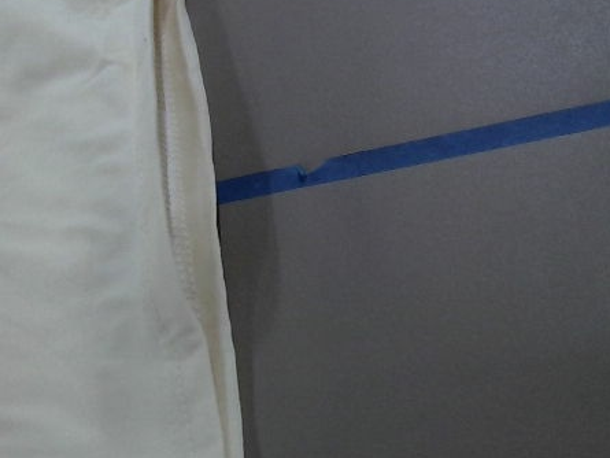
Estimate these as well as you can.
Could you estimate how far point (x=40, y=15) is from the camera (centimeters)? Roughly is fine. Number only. 30
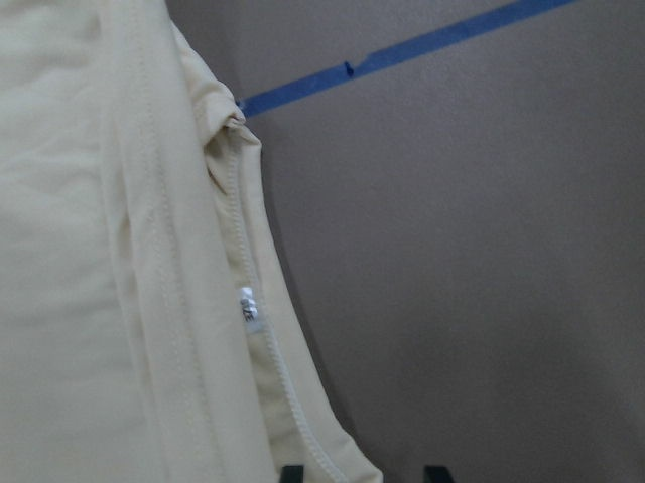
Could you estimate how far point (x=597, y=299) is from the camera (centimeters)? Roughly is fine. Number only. 18
